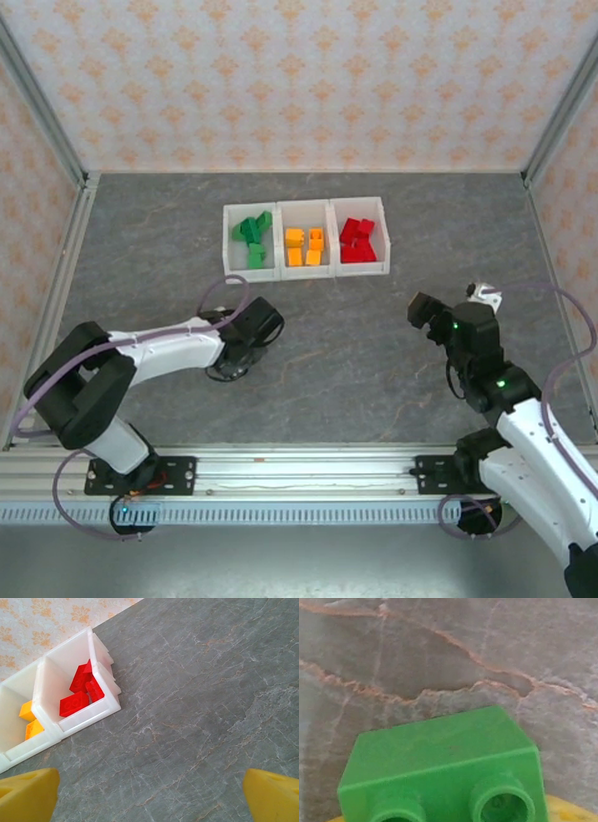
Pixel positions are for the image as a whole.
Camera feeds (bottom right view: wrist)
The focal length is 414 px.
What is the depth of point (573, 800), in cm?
9.9
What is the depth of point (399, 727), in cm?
8.7
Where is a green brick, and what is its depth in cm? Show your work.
Location: (444, 804)
Opposite edges: (345, 819), (542, 777)
Span in pixels = sqrt((542 - 345)**2 + (819 - 777)**2) = 201 px
Actual span ~ 3.1 cm
Depth = focal length * actual span / span in pixels = 414 * 3.1 / 201 = 6.4 cm
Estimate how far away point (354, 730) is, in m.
0.09
